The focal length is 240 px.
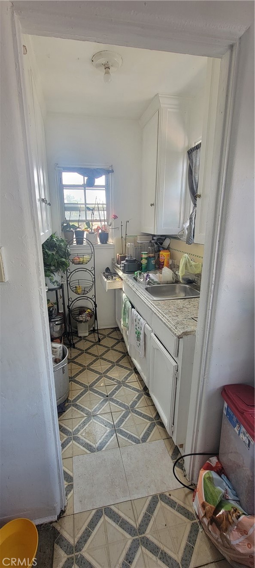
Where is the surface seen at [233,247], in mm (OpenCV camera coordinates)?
(445, -151, 1022)

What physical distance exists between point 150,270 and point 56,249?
989 millimetres

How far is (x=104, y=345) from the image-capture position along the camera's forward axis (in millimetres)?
2846

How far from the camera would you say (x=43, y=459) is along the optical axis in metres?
1.10

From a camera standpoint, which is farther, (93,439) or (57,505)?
(93,439)

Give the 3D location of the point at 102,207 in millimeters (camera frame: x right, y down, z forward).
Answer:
(-301, -916, 2924)

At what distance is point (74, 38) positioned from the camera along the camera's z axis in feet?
2.65

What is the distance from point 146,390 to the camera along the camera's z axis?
215 centimetres

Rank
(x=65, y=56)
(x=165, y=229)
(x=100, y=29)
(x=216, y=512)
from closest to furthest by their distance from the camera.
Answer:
(x=100, y=29) → (x=216, y=512) → (x=65, y=56) → (x=165, y=229)

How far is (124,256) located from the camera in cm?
279

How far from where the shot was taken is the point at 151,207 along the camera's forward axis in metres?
2.51

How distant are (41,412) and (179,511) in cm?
93

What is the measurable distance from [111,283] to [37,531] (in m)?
1.91

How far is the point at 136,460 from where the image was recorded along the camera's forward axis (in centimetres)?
153

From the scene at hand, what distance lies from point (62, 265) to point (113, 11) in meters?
1.67

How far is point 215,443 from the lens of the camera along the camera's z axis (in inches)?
51.8

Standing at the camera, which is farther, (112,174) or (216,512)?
(112,174)

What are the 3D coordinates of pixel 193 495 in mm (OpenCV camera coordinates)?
(350, 1111, 1286)

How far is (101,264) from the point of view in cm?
299

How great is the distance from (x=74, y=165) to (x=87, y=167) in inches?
5.3

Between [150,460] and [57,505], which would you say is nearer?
[57,505]

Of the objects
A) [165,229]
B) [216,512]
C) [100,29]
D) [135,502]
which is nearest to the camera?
[100,29]

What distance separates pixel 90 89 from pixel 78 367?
2488mm
